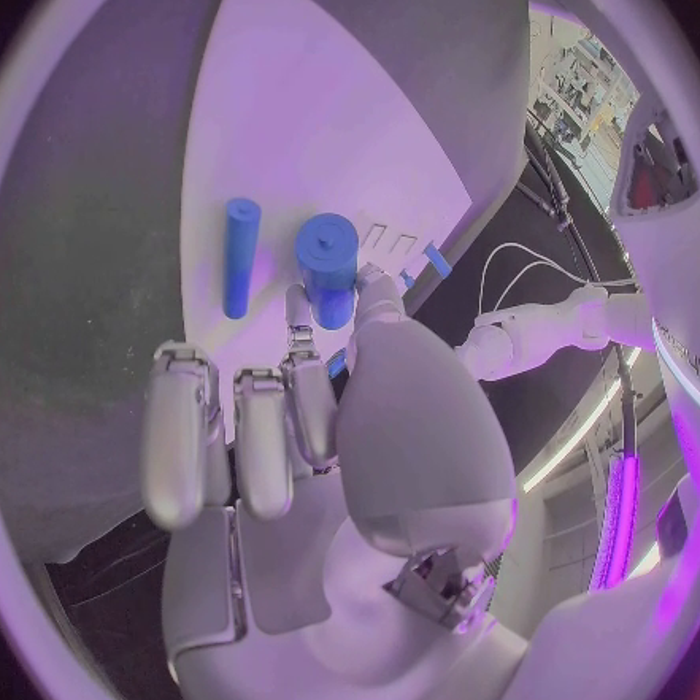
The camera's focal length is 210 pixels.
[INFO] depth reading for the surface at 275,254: 4.3 inches
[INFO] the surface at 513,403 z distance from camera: 34.2 inches
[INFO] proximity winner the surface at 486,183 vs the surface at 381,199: the surface at 381,199
